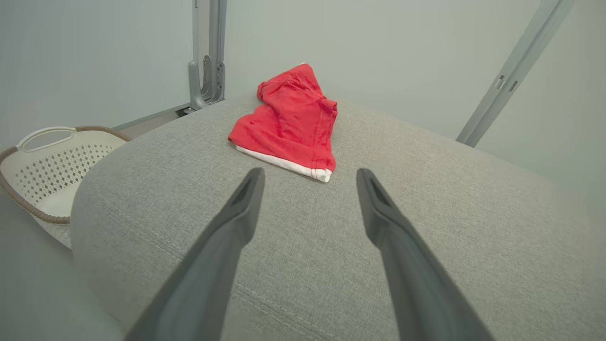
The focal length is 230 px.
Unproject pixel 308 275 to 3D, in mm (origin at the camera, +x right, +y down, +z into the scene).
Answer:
(6, 99, 200)

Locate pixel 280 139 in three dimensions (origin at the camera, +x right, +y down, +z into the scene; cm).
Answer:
(-2.8, -3.0, 29.3)

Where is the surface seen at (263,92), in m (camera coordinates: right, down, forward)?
(-0.064, -0.117, 0.379)

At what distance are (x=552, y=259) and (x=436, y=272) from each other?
324mm

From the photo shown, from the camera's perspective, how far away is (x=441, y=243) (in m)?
0.240

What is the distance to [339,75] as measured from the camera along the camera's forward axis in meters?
0.838

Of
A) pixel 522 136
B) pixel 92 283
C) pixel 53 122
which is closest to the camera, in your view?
pixel 92 283

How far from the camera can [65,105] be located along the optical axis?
55.8 centimetres

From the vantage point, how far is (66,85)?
544 millimetres

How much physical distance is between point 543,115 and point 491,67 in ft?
0.734

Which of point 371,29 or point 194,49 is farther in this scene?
point 194,49

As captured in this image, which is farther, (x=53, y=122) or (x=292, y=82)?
(x=53, y=122)

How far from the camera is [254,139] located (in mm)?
291

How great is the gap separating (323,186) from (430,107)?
0.676 metres

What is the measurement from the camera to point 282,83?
1.208ft

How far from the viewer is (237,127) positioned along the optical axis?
0.303 metres

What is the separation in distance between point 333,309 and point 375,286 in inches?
1.66

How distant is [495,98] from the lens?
2.270 ft

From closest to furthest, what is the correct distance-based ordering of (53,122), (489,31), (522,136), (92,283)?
(92,283) < (53,122) < (489,31) < (522,136)

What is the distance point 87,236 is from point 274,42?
84.6cm

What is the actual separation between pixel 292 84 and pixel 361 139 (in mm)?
145

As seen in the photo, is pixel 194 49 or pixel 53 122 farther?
pixel 194 49

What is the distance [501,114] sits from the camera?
708mm
